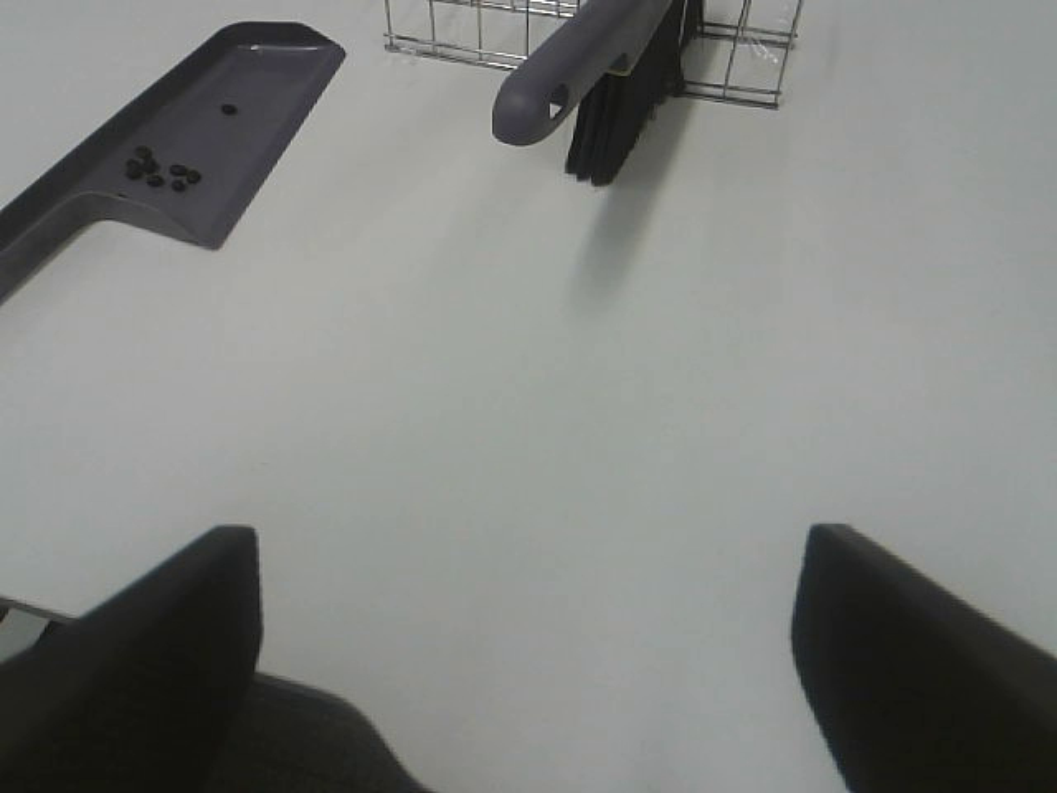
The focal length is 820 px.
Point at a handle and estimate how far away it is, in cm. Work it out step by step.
Position in the image: (603, 40)
Edges: (553, 33), (597, 81)
Span in the image = sqrt((597 - 553)^2 + (81 - 33)^2) = 65 px
Real span: about 3.1 cm
Distance = focal length * real span / span in the image = 820 * 3.1 / 65 = 39.1 cm
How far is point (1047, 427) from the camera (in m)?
0.42
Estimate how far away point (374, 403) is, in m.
0.43
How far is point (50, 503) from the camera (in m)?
0.40
